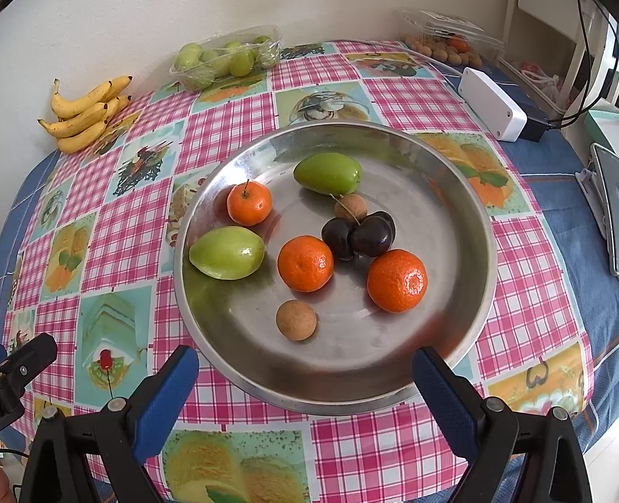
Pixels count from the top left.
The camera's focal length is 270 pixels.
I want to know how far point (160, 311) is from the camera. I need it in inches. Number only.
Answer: 7.8
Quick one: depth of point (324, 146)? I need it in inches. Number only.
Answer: 9.4
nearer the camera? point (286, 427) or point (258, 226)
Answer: point (286, 427)
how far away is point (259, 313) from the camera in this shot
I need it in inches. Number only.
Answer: 7.4
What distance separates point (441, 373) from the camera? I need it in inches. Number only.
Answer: 3.2
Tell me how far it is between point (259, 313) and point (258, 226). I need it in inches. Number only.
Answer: 2.9
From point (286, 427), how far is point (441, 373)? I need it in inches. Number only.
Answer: 4.6
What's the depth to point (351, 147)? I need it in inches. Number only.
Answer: 9.3
